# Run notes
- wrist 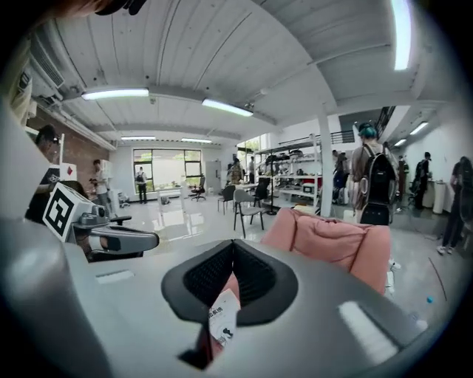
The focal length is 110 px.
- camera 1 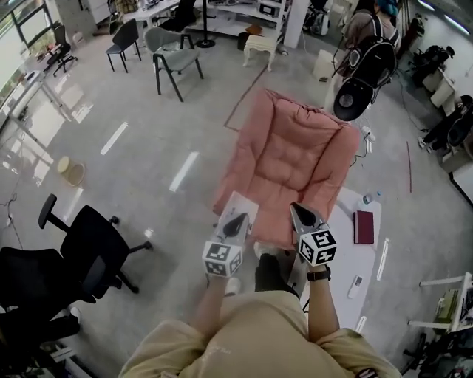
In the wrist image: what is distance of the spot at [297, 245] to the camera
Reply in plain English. 0.53 m.
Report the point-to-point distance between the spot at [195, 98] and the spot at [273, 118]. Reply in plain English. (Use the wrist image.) I'd say 2.38 m.
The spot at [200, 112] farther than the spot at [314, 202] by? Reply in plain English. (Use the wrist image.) 0.58 m farther.
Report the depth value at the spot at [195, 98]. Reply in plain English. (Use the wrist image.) Estimated at 1.84 m.
